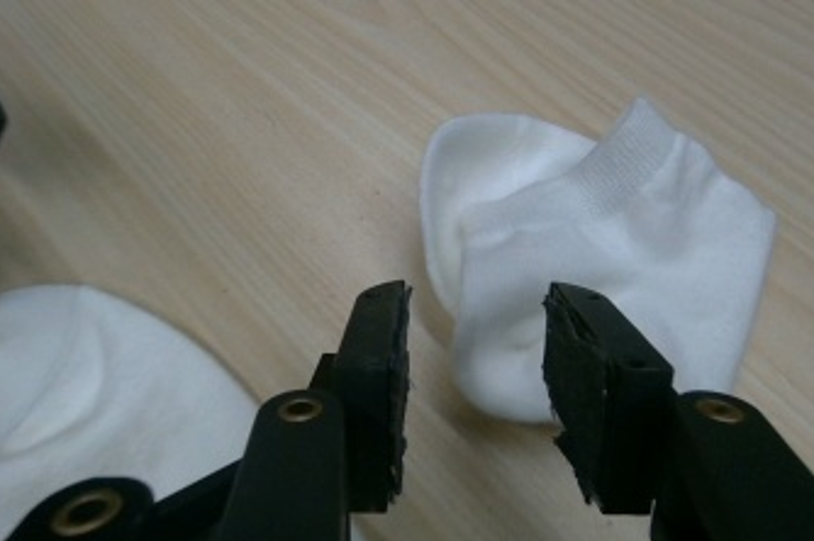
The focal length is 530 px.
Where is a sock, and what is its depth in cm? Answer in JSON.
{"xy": [615, 215], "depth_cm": 14.0}
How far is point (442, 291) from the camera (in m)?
0.137
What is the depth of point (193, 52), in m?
0.179
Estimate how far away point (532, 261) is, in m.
0.129
